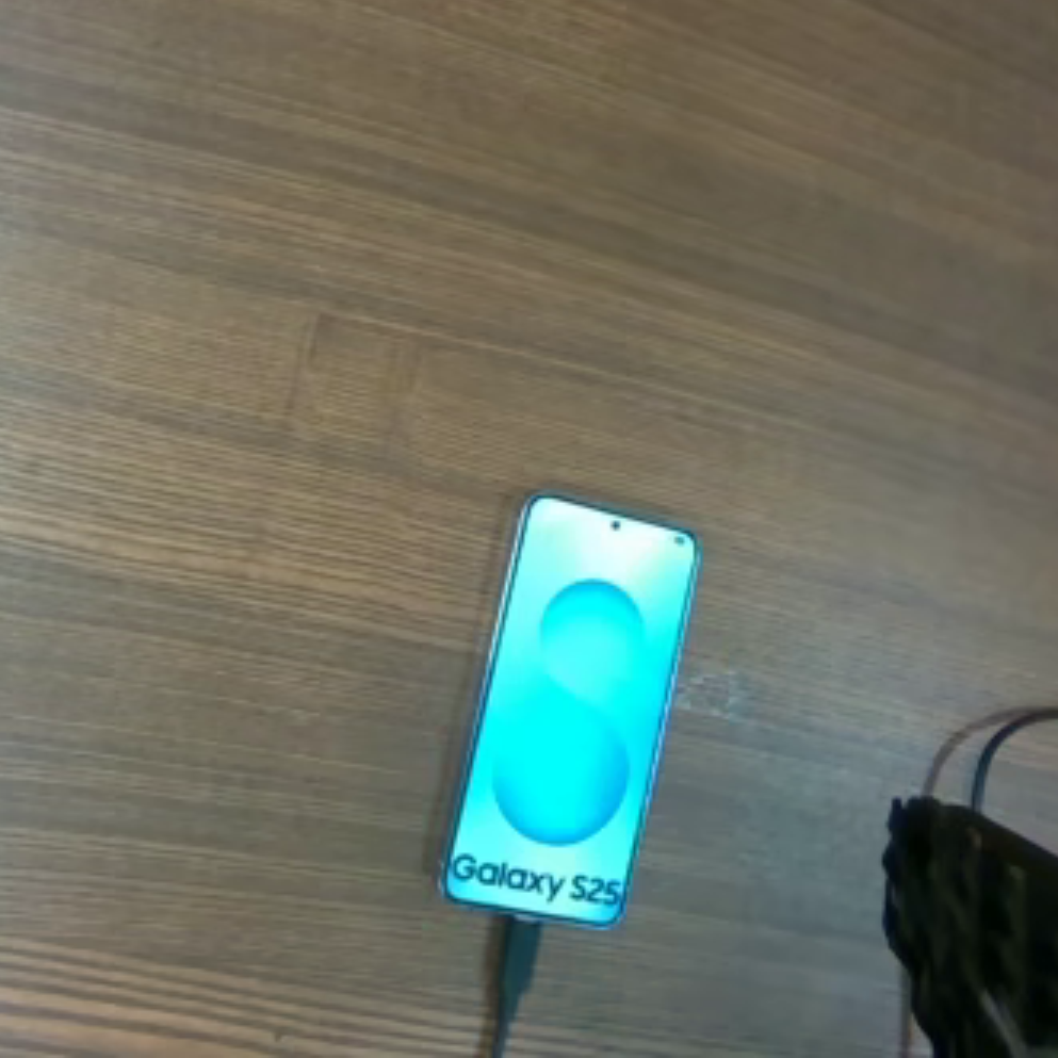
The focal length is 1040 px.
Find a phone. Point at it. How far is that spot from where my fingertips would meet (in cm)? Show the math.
Where the fingertips would meet: pixel (414, 852), depth ≈ 9.5 cm
Phone: pixel (602, 567), depth ≈ 37.6 cm
Ahead = object depth - fingertip depth = 37.6 - 9.5 = 28.1 cm
Right of the fingertips ≈ 6.5 cm
Down from the fingertips ≈ -0.4 cm
Total distance = sqrt(ahead^2 + right^2 + down^2) = sqrt(28.1^2 + 6.5^2 + (-0.4)^2) = 28.8 cm
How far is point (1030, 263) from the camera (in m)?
0.44
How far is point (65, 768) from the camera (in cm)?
33.3
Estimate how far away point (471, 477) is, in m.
0.37
